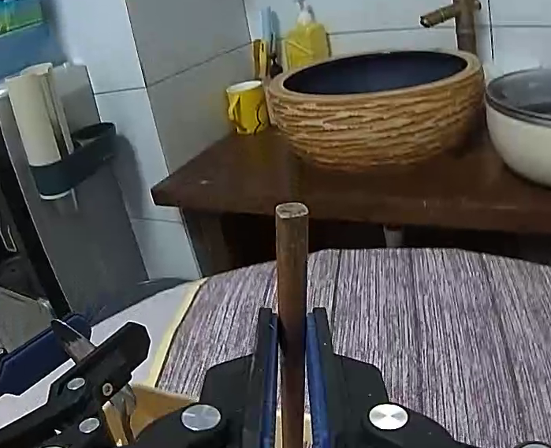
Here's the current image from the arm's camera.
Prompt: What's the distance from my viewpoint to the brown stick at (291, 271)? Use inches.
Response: 4.7 inches

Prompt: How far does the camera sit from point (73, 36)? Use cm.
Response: 89.9 centimetres

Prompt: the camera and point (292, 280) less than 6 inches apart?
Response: yes

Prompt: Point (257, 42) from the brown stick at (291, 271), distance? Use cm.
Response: 108.0 centimetres

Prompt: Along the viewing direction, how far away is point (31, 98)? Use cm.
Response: 73.0 centimetres

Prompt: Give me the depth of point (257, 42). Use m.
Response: 1.102 metres

